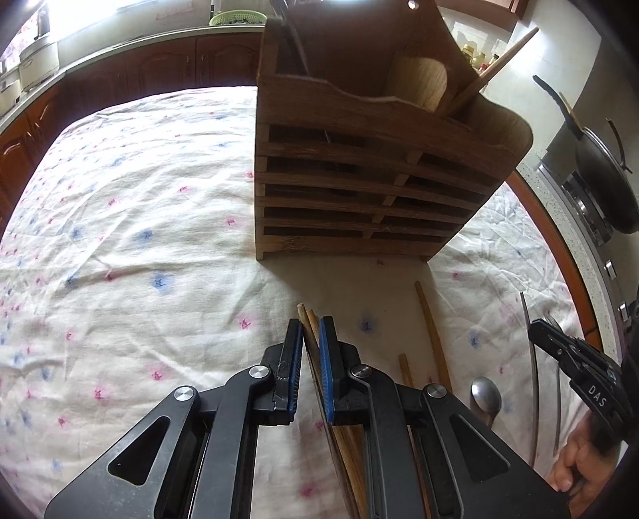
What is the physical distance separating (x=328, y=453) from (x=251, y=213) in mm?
166

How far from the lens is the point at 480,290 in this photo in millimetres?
184

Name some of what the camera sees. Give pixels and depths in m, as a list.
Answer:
- wooden utensil rack (360, 160): 0.100 m
- spoon (485, 395): 0.130 m
- flowered cloth (120, 240): 0.144 m

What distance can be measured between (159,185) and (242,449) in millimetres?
205

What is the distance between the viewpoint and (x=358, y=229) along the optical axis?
0.144 metres

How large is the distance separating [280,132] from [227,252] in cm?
9.4

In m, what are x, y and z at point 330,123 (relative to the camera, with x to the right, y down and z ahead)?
(0.009, -0.053, 0.083)

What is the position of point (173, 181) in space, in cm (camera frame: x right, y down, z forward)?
(-11.4, -6.9, 18.1)

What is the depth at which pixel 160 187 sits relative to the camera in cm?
17.5

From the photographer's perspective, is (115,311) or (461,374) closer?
(115,311)

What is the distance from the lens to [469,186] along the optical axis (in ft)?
0.379

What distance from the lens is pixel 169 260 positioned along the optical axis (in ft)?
0.476

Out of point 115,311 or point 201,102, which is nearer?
point 115,311

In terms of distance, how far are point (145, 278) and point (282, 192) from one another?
104mm

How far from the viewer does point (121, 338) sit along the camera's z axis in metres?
0.112

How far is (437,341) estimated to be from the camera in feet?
0.490

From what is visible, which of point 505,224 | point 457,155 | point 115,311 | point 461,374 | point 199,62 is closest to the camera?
point 457,155

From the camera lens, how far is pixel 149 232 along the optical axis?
15.2cm
